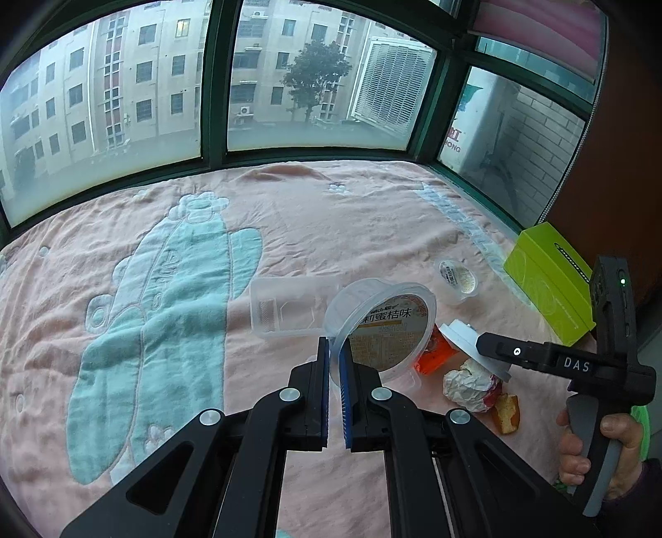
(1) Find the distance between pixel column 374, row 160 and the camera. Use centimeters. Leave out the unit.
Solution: 63.8
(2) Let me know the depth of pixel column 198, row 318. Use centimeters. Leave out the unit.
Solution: 22.3
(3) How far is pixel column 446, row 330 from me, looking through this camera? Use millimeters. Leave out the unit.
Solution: 218
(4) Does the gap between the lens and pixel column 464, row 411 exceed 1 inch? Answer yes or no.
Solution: Yes
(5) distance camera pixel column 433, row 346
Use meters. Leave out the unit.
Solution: 0.227
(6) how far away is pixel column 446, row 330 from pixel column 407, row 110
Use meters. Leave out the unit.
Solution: 0.699
